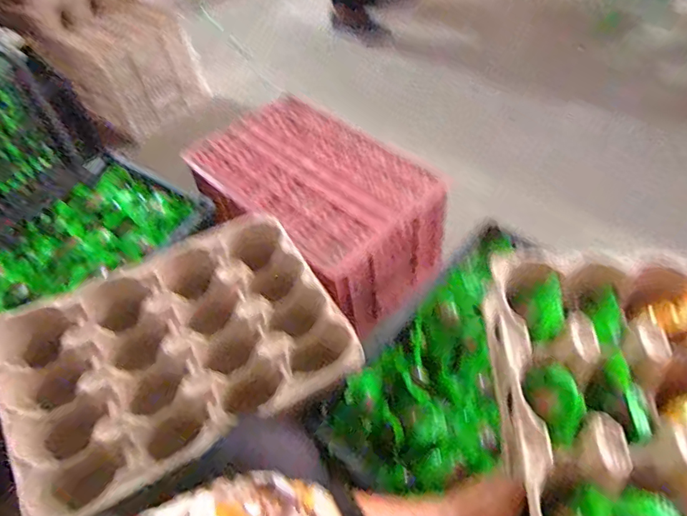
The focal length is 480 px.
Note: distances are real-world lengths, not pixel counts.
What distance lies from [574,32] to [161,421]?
6.672 feet

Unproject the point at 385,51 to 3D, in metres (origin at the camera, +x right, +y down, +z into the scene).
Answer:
(0.168, -0.818, 1.887)

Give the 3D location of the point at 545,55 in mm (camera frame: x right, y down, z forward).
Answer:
(823, -825, 1936)

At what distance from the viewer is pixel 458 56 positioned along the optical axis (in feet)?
6.404

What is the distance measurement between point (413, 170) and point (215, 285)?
17.17 inches

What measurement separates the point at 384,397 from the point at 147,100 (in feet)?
3.622

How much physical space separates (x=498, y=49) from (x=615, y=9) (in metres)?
0.423

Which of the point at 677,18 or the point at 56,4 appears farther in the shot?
the point at 677,18

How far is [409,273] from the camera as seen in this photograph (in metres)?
0.912

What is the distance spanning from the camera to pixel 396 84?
6.391 feet

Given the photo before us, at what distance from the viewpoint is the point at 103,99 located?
127.9cm

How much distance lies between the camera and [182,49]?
1.323 metres

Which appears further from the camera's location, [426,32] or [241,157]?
[426,32]

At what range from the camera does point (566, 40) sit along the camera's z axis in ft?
6.186

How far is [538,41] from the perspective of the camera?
1911mm

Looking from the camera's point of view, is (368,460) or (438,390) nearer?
(368,460)

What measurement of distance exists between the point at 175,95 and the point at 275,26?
58.2 cm

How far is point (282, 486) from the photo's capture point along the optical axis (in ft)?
1.137

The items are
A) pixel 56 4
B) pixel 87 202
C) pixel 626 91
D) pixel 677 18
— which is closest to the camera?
pixel 87 202

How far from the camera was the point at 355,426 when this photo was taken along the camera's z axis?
619 mm

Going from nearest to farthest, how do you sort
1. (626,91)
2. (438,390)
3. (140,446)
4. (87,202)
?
(140,446) → (438,390) → (87,202) → (626,91)

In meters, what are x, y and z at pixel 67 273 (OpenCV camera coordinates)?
(-0.461, 0.026, 0.795)

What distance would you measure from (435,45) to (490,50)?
230mm
